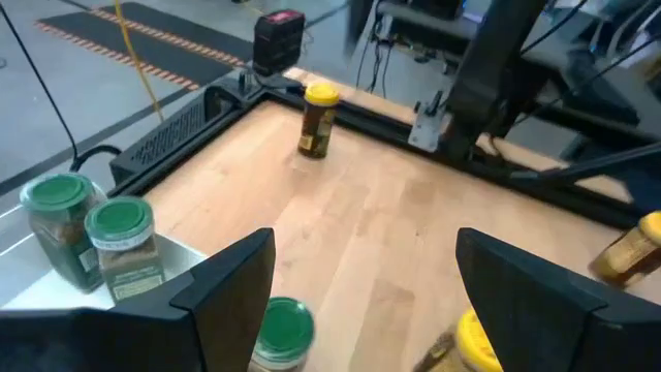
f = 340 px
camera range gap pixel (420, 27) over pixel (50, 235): 57 cm
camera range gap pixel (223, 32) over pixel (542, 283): 298 cm
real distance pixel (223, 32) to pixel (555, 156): 302 cm
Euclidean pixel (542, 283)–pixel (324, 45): 343 cm
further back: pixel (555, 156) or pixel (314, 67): Pixel (314, 67)
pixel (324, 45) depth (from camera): 320 cm
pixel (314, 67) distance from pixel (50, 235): 274 cm
